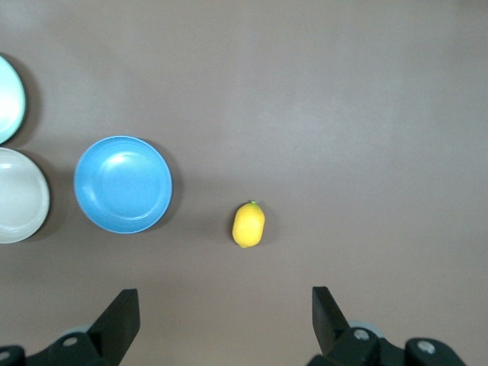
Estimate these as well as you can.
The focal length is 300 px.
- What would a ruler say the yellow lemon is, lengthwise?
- 9.2 centimeters.
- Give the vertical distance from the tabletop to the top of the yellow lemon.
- 6.6 centimeters.
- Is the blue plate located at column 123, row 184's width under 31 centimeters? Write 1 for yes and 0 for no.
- 1
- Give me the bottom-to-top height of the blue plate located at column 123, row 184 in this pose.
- 2.0 centimeters.
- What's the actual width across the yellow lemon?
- 5.9 centimeters.
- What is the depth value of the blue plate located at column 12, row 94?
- 59.6 centimeters.
